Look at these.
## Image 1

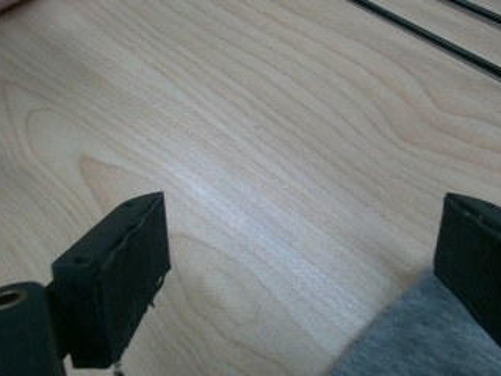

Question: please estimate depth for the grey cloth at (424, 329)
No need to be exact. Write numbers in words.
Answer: four inches

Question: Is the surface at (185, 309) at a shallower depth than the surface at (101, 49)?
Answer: yes

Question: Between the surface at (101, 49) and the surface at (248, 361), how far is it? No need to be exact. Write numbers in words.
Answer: seven inches

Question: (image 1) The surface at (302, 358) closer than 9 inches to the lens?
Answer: yes

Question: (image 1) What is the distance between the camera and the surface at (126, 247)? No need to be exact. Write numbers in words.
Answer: three inches

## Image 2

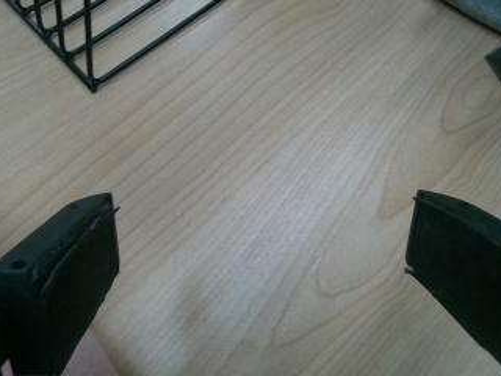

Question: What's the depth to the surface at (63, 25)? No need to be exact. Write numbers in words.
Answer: eight inches

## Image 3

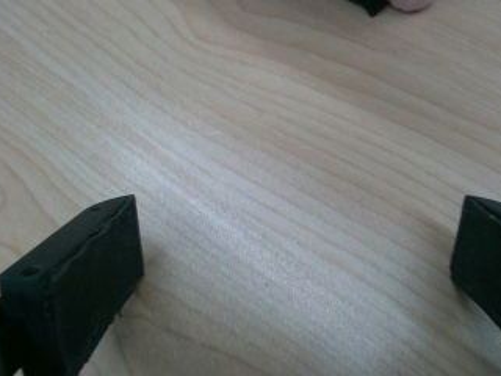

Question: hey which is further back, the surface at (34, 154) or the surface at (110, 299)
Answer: the surface at (34, 154)

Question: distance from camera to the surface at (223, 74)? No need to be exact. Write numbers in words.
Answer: five inches

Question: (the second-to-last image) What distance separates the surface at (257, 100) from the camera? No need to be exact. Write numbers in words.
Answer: seven inches

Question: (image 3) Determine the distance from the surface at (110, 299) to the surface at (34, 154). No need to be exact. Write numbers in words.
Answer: three inches

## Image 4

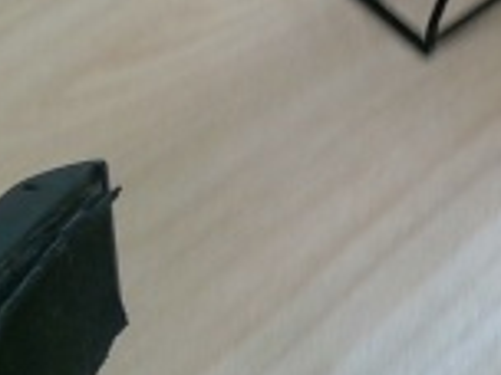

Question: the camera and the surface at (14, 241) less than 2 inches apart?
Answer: no

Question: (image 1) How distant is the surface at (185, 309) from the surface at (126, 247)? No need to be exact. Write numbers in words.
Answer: two inches

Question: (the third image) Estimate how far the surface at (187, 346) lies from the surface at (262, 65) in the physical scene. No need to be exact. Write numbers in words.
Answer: four inches

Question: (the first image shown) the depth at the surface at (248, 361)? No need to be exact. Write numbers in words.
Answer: four inches

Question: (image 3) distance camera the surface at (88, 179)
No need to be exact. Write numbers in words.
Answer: four inches

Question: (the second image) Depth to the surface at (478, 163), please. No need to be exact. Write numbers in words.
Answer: six inches

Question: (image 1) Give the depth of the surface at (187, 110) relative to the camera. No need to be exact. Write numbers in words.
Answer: six inches

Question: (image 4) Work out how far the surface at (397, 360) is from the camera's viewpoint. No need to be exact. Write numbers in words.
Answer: seven inches

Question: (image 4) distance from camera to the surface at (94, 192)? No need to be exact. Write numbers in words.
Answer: four inches

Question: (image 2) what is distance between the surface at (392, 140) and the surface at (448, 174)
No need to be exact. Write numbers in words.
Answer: one inch

